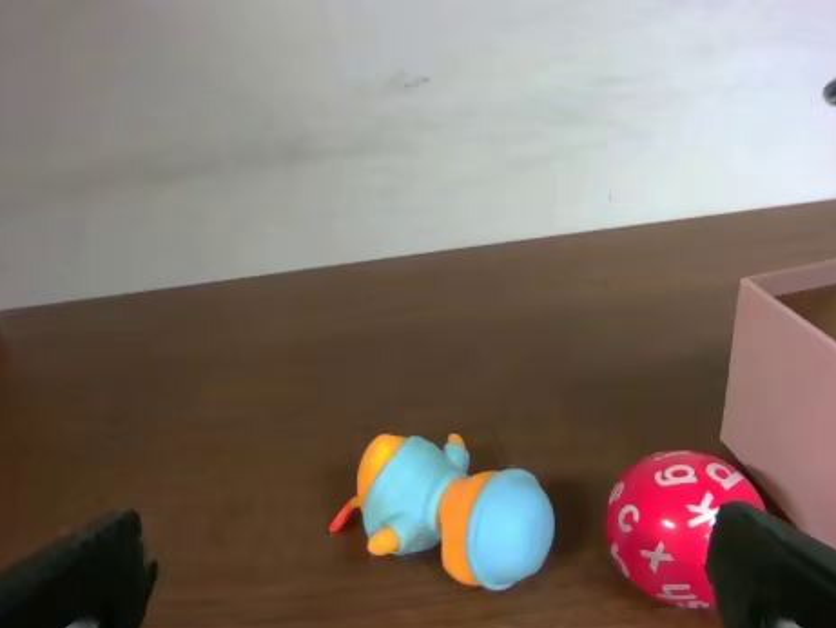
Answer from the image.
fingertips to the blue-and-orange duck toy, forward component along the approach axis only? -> approx. 0.144 metres
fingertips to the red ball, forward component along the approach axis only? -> approx. 0.114 metres
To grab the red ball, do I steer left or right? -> right
